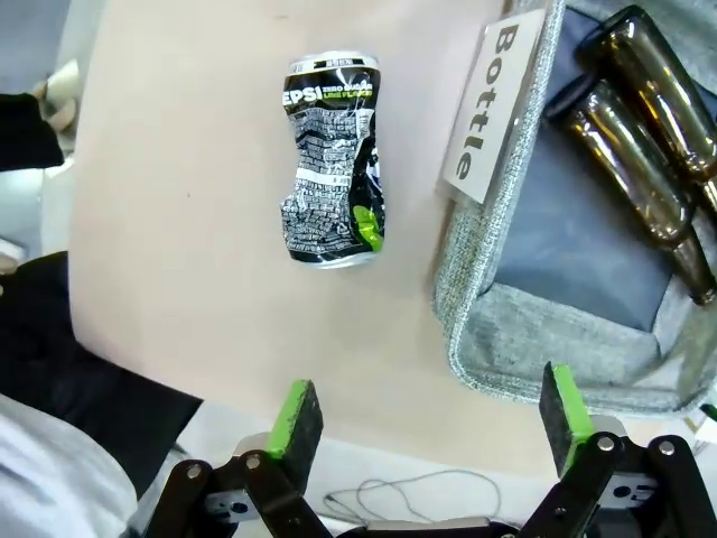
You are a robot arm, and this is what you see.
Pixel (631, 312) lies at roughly 27 cm from the camera.
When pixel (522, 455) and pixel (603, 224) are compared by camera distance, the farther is pixel (522, 455).
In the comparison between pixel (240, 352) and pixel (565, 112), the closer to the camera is pixel (565, 112).
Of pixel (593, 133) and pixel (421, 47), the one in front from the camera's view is pixel (593, 133).
